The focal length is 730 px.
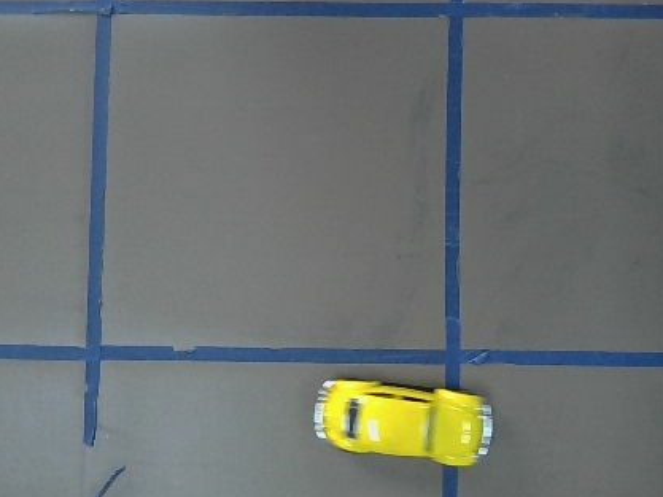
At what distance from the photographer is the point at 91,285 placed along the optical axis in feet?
1.68

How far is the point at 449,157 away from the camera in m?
0.51

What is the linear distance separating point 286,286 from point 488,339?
0.14m

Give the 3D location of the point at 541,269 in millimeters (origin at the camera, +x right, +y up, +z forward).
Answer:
(144, -14, 499)

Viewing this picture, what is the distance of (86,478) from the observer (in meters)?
0.51

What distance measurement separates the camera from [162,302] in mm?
510

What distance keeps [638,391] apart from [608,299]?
0.07 metres

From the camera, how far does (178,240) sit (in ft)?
1.68

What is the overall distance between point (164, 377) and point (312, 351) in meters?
0.10

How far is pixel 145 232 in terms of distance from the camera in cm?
51.3

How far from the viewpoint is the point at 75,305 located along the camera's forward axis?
0.51 meters

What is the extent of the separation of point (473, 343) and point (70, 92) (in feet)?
1.07

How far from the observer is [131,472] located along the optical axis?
0.51 meters

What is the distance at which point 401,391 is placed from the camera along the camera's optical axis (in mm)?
483

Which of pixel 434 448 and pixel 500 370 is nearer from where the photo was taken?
pixel 434 448

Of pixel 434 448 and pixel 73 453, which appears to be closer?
pixel 434 448

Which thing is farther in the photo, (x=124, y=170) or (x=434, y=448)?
(x=124, y=170)

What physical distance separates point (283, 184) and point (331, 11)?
0.410 feet

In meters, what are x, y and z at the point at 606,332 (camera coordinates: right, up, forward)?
(0.188, -0.058, 0.495)

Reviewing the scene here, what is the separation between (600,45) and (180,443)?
399 mm

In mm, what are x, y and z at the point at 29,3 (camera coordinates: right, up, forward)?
(-210, 170, 524)
